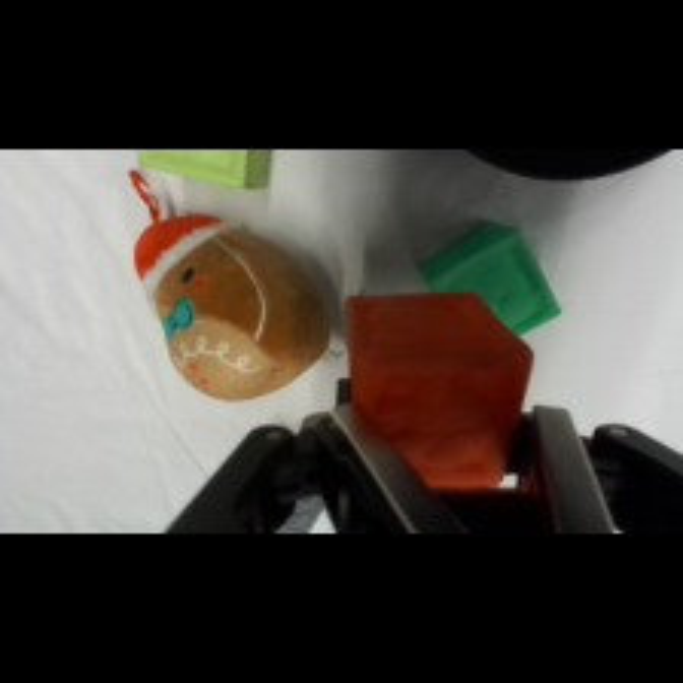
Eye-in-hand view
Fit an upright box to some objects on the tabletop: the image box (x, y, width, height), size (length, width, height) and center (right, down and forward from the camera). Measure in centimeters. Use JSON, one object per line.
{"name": "brown gingerbread plush toy", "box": [131, 174, 198, 228], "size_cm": [14.3, 7.6, 9.0], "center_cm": [-7.2, -4.0, 21.4]}

